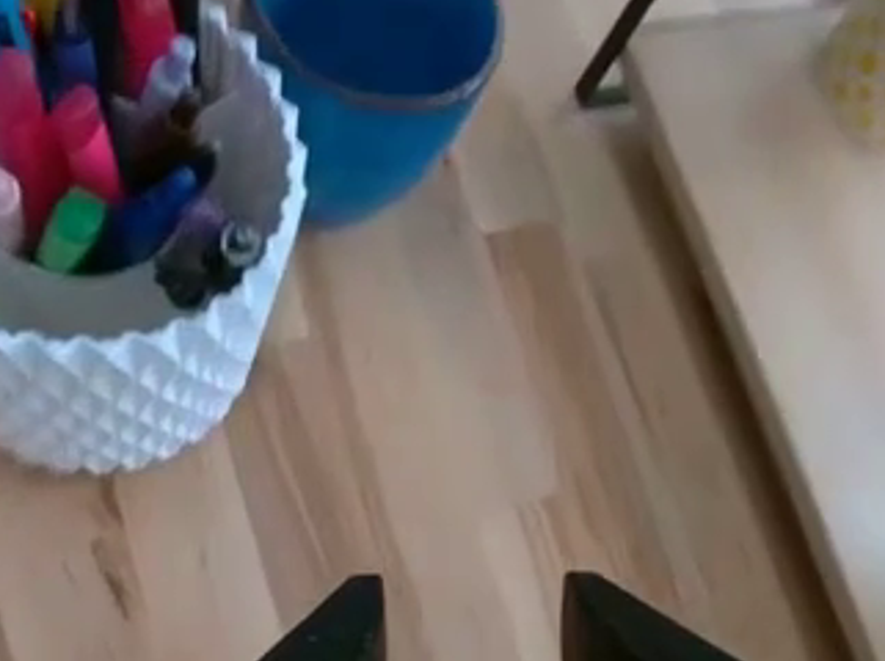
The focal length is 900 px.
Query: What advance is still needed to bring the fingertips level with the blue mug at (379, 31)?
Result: About 27.6 centimetres along the axis.
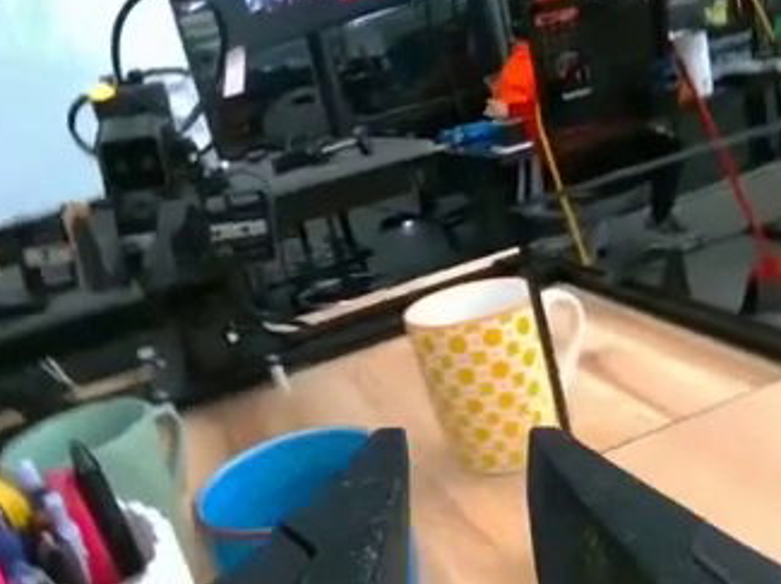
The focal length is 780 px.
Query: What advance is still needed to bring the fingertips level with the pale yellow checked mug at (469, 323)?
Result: About 32.3 centimetres along the axis.
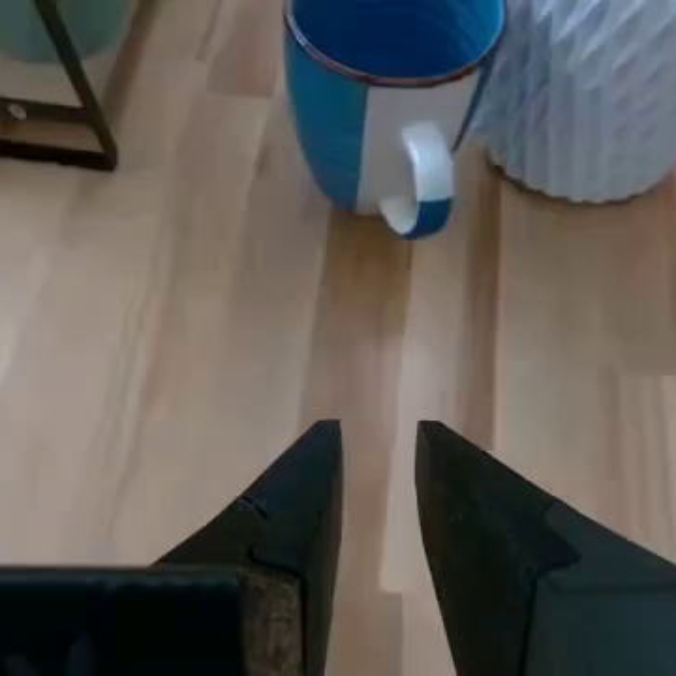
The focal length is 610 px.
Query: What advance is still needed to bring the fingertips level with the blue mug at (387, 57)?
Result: About 22.1 centimetres along the axis.
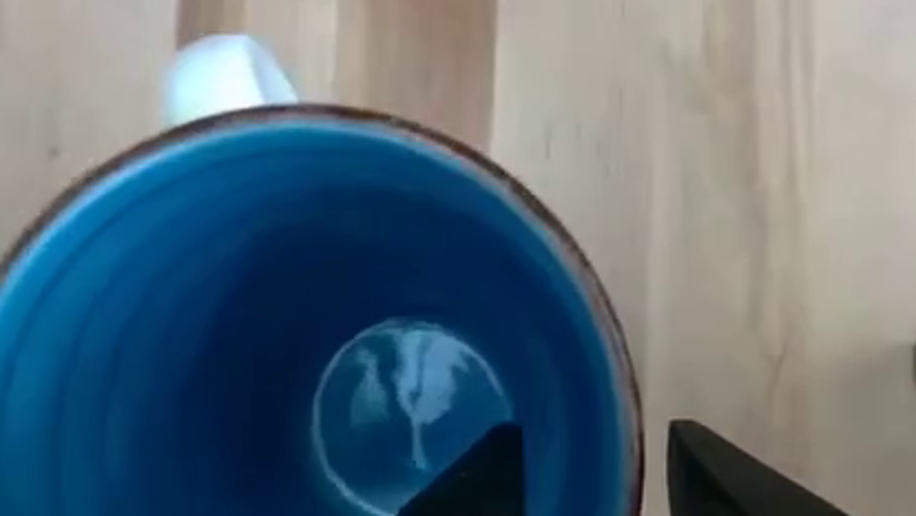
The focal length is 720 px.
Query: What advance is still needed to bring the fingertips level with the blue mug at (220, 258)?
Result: About 1.3 centimetres along the axis.
